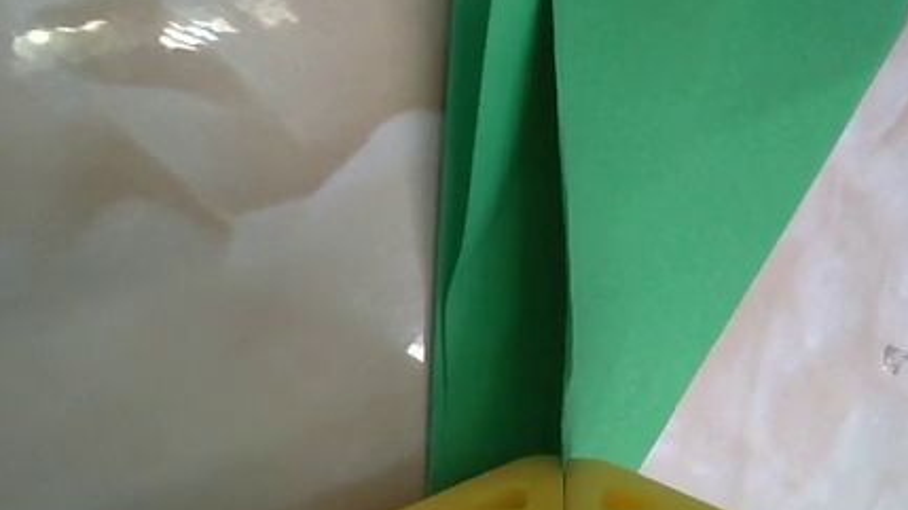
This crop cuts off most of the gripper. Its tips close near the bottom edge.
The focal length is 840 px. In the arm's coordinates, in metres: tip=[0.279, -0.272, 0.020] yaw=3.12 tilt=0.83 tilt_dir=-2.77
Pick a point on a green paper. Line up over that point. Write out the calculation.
Green paper: at (722, 41)
Going straight down, the gripper lands at: (530, 482)
Gap right in the image ≈ 0.032 m
Gap up in the image ≈ 0.052 m
Image right, in the arm's axes = (cos(yaw), sin(yaw)) = (cos(3.12), sin(3.12)) = (-1.000, 0.022)
Image up, in the arm's axes = (-sin(yaw), cos(yaw)) = (-0.022, -1.000)
Move = gap right × image right + gap up × image up = 0.032 × (-1.000, 0.022) + 0.052 × (-0.022, -1.000) = (-0.033, -0.051) m
New position = tip + move = (0.279, -0.272) + (-0.033, -0.051) = (0.246, -0.323) m
Distance to move = √((-0.033)² + (-0.051)²) = 0.061 m
Lined up already (within 0.02 m)? 0.061 ≥ 0.02, so no
